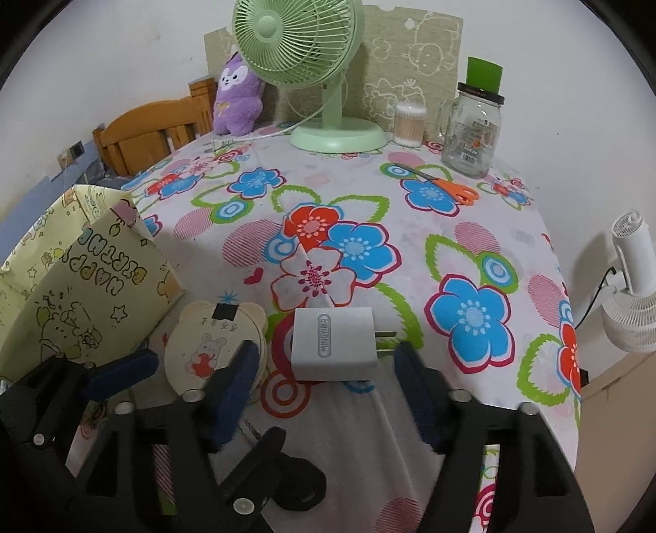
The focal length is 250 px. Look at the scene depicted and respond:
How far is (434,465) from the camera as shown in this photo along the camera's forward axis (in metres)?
0.104

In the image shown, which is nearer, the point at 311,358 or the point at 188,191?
the point at 311,358

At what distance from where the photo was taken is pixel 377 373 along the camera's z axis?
144 mm

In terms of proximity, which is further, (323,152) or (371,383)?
(323,152)

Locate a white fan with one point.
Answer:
[626,295]

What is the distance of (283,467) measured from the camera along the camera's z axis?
10.6cm

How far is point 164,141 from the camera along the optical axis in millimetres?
651

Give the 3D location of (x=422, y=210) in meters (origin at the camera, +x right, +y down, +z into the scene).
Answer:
(0.103, -0.075, 0.251)

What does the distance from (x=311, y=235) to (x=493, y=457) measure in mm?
226

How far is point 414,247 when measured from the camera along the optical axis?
214 millimetres

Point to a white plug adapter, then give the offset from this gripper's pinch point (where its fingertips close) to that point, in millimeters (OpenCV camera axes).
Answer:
[334, 343], offset (3, -3, 2)

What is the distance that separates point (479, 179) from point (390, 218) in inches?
8.24

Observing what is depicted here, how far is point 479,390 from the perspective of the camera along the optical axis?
13.1 centimetres

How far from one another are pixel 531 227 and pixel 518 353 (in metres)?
0.199

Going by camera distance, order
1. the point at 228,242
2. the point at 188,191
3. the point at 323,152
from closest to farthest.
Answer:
the point at 228,242 < the point at 188,191 < the point at 323,152

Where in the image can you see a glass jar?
(471, 131)

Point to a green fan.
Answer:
(328, 81)

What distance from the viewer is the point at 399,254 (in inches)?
8.21

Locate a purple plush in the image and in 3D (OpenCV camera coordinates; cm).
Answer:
(238, 98), at (-18.2, -37.6, 39.7)

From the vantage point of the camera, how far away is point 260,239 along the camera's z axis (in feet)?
0.736

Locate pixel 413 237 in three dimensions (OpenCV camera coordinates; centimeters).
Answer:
(8.1, -4.0, 22.2)

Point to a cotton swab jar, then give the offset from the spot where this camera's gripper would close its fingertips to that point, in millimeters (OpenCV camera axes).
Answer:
(408, 123), offset (137, -302, 222)

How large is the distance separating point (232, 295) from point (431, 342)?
0.487 feet
